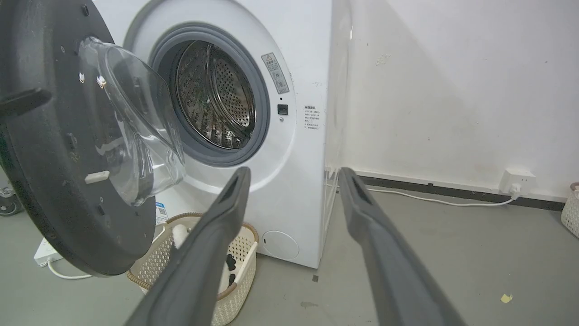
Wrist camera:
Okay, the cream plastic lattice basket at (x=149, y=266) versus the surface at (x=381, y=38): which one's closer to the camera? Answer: cream plastic lattice basket at (x=149, y=266)
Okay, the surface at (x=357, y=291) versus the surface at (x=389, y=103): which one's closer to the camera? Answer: surface at (x=357, y=291)
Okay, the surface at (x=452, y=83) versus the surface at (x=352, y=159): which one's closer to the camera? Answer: surface at (x=452, y=83)
